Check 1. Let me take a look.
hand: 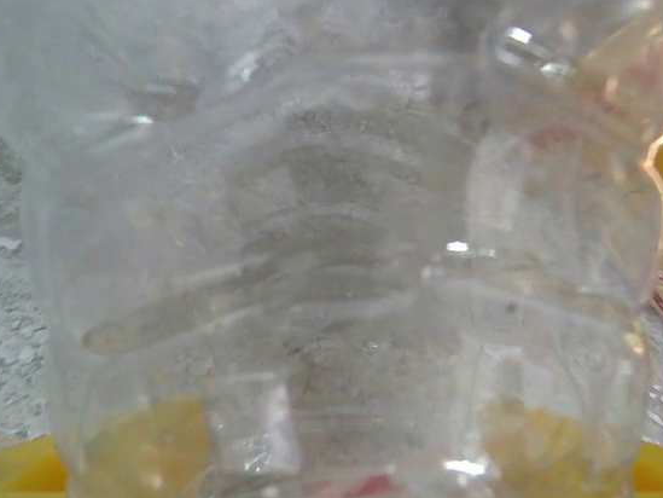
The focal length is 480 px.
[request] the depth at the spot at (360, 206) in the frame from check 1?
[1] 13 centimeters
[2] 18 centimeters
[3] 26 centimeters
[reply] [1]
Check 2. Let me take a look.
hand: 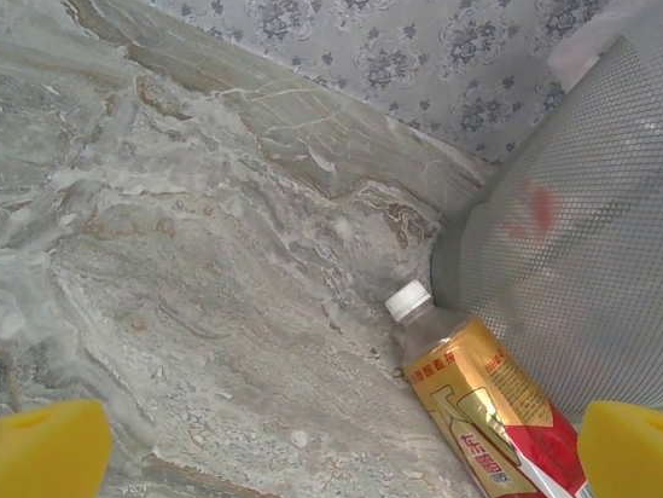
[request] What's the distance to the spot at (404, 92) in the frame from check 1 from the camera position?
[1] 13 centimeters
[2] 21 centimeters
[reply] [1]
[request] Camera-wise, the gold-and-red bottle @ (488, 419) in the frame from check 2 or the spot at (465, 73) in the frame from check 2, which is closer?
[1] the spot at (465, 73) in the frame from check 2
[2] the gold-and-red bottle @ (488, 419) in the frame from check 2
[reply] [2]
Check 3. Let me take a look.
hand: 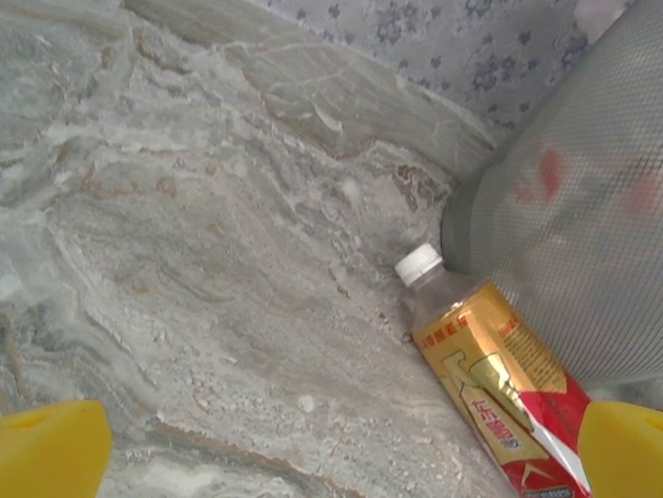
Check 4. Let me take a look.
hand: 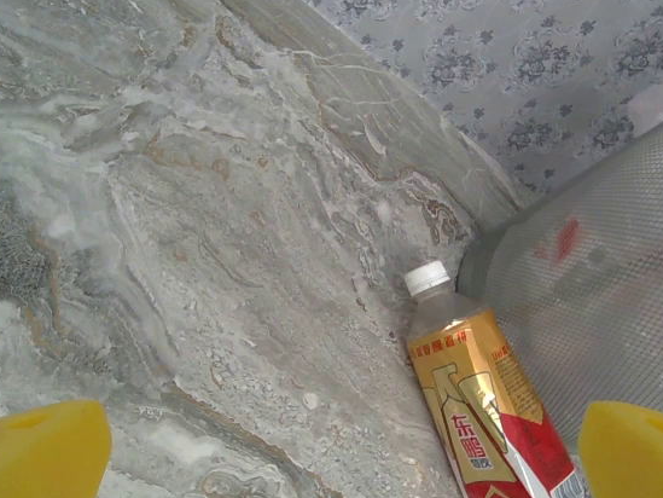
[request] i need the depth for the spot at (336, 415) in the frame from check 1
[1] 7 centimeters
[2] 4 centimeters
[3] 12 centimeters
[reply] [3]
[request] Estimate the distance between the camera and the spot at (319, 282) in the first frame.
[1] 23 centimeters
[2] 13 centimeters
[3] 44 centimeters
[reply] [2]
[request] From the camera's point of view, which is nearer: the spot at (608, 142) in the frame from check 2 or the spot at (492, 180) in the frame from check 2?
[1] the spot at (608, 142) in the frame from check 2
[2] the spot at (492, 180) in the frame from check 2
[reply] [1]
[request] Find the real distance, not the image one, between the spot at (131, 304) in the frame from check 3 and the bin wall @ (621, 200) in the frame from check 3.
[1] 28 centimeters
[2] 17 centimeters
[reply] [1]
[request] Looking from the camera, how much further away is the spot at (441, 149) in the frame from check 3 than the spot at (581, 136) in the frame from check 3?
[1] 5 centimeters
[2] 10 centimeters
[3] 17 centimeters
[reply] [3]
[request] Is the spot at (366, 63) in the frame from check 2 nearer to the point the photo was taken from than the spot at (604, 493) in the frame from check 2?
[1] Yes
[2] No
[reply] [2]
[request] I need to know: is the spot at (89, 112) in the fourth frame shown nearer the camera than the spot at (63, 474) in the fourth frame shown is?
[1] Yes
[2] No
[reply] [2]
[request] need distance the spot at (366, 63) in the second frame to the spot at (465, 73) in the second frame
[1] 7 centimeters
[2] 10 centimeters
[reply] [2]
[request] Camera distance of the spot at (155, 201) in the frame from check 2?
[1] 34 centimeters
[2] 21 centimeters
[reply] [1]
